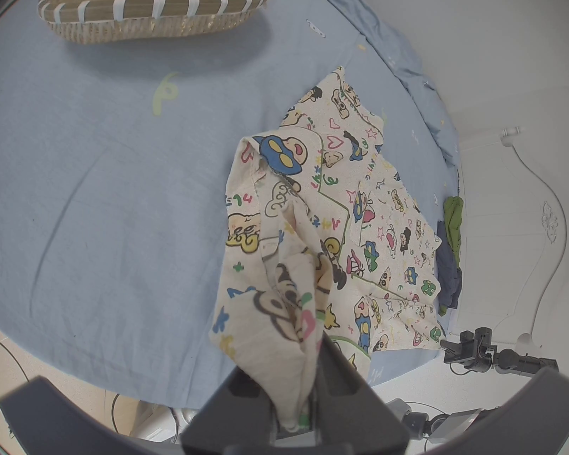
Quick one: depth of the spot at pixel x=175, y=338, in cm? 12.4 centimeters
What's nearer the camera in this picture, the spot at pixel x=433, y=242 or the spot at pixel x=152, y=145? the spot at pixel x=152, y=145
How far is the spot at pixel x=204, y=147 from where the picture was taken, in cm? 14.9 centimeters
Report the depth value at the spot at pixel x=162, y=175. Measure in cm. 13.0 centimeters
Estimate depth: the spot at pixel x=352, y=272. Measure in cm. 21.9 centimeters
